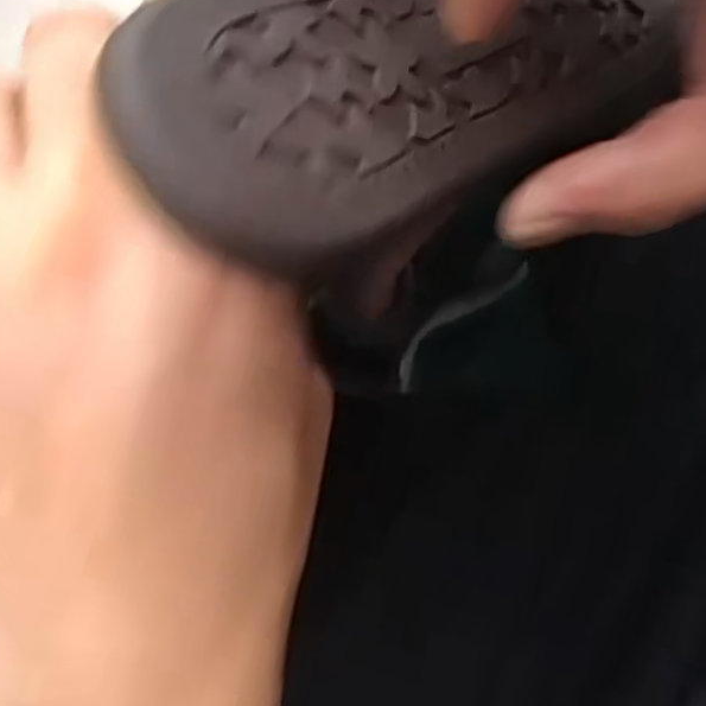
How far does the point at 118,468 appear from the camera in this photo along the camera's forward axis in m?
0.15

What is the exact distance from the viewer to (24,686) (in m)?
0.15

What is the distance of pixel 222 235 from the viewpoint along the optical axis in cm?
14.8

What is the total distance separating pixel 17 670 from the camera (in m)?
0.15

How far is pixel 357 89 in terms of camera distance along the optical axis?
0.585ft

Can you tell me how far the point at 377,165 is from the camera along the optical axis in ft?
0.57

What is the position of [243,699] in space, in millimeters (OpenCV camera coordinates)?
(-19, 56, 158)

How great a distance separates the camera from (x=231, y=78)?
15.8 cm

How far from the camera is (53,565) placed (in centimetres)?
15.1

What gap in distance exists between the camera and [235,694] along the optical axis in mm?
157
